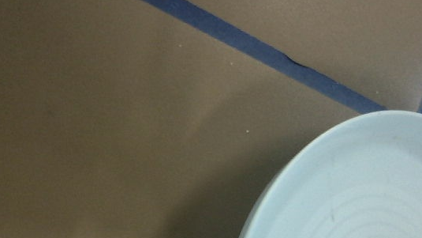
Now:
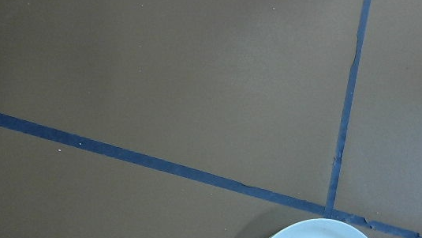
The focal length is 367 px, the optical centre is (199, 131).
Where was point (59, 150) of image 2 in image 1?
out of view
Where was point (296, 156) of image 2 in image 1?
[385, 26]
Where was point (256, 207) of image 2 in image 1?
[307, 102]
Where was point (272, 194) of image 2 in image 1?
[336, 84]
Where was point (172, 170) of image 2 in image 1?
[163, 0]
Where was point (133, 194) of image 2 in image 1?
[80, 31]
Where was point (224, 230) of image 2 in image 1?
[246, 132]
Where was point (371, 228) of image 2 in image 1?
out of view
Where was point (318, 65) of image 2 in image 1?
out of view
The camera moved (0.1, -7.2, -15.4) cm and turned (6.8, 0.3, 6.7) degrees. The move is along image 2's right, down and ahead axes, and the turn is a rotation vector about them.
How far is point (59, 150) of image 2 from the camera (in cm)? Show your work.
Same point in image 1: out of view, so can't triangulate
Depth ≈ 29.7 cm
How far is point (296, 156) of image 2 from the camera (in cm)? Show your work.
Same point in image 1: (385, 26)
Lens distortion: small
Without the rotation = (385, 26) rotated by (-6.8, -0.3, -6.7) degrees = (367, 52)
Shift in y = 52 − 156 = -104 px
Pixels from centre = 52 − 131 = -79 px
Depth = (focal length × move down − pixels from centre × move ahead) ÷ shift = (367 × (-7.2) − (-79) × (-15.4)) ÷ (-104) = (-2642.4 − 1216.6) ÷ (-104) = -3859 ÷ (-104) = 37.1 cm
